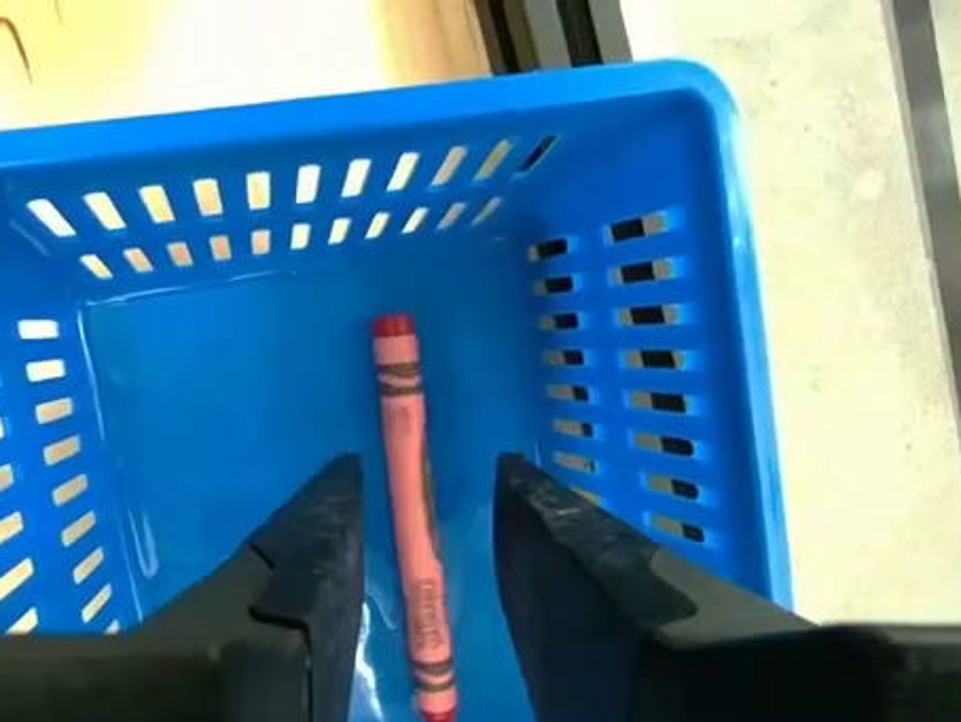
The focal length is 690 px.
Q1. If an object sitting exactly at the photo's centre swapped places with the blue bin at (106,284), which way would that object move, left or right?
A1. Left.

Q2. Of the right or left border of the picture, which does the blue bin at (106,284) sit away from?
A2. Right.

